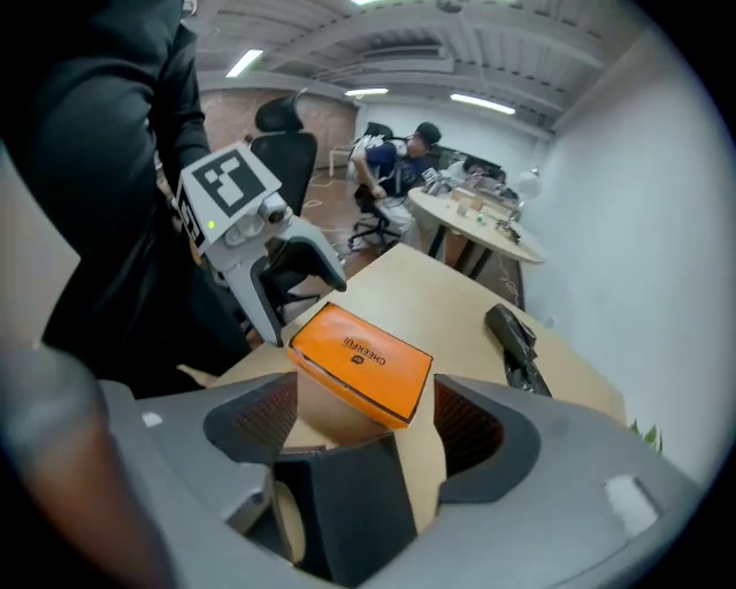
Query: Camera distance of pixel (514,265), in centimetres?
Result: 190.4 cm
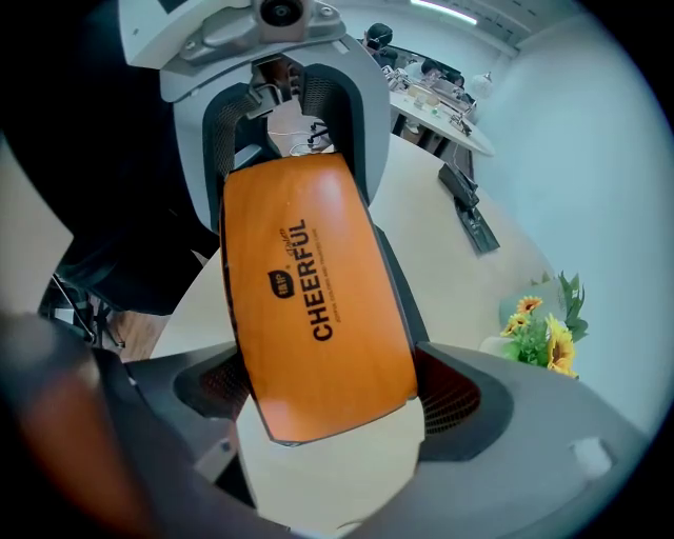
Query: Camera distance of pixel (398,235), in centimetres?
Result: 27.7 cm
